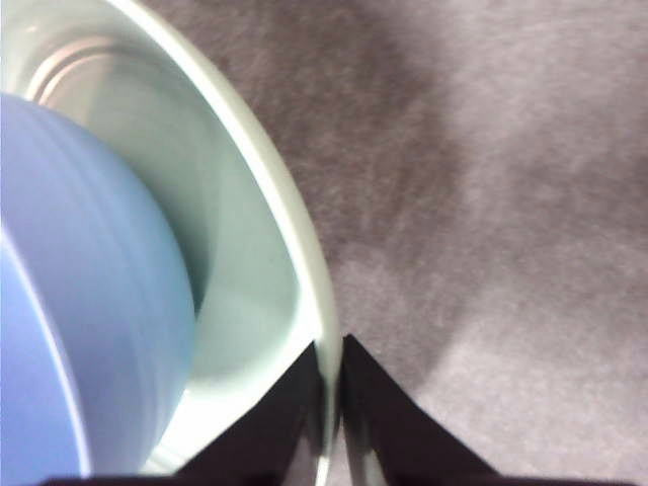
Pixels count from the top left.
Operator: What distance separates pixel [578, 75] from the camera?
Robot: 114 millimeters.
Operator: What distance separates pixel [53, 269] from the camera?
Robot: 81 millimeters.
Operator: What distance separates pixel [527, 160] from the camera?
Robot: 123 millimeters.
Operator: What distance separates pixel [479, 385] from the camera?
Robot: 142 millimeters.
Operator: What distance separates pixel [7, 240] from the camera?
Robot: 77 millimeters.
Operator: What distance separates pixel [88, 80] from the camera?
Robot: 130 millimeters.
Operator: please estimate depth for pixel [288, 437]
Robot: 75 millimeters.
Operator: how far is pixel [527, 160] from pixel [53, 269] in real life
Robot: 113 millimeters.
